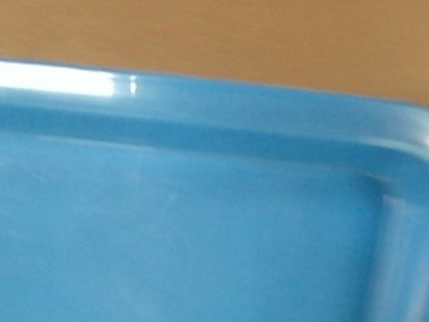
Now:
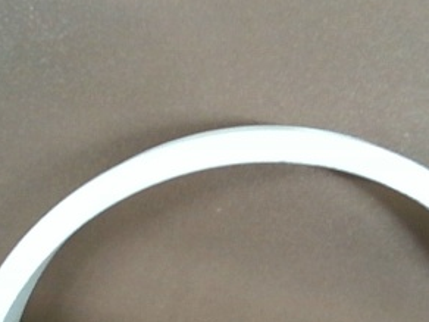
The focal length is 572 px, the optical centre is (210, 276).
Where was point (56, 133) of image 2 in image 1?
out of view
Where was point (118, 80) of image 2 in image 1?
out of view
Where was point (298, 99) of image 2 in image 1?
out of view
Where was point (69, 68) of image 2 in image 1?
out of view
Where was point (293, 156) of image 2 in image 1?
out of view
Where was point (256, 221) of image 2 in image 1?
out of view
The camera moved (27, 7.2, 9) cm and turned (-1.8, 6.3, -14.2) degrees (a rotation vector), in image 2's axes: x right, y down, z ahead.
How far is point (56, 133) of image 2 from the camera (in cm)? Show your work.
Same point in image 1: out of view, so can't triangulate
Depth by eye ~ 14.8 cm
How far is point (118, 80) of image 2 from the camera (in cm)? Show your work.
Same point in image 1: out of view, so can't triangulate
Depth by eye ~ 14.5 cm
